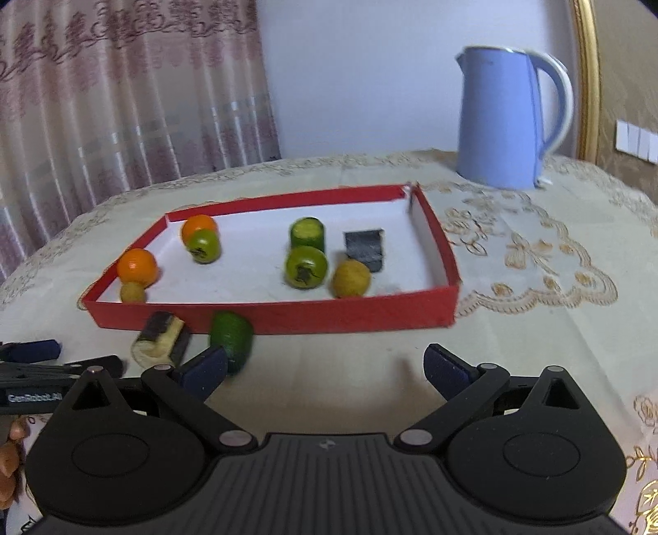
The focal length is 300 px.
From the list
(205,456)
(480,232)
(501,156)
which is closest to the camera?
(205,456)

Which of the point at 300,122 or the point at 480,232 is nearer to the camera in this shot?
the point at 480,232

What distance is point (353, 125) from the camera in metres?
1.108

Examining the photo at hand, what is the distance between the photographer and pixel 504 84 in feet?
1.094

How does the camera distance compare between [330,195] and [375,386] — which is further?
[330,195]

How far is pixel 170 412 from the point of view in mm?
66

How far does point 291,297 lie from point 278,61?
49.38 inches

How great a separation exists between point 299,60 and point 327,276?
46.14 inches

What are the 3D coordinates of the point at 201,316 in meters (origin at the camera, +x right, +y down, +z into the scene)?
(-0.087, 0.029, 0.200)

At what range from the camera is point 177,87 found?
850 millimetres

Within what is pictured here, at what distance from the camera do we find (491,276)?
23.6 centimetres

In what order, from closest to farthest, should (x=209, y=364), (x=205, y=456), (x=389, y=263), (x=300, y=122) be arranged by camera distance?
1. (x=205, y=456)
2. (x=209, y=364)
3. (x=389, y=263)
4. (x=300, y=122)

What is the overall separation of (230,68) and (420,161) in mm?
989

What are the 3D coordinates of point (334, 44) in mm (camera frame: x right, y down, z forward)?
(28, -872, 938)

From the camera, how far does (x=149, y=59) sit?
0.715 metres

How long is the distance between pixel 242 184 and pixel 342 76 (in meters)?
0.789

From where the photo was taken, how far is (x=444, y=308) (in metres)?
0.187

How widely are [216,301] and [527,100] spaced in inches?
19.27

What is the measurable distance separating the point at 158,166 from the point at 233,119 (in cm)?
39.6

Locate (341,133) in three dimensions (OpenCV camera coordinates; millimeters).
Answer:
(57, -562, 1151)

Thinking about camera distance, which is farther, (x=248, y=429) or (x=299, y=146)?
(x=299, y=146)

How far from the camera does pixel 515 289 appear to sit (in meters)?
0.219

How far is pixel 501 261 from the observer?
25.2 centimetres
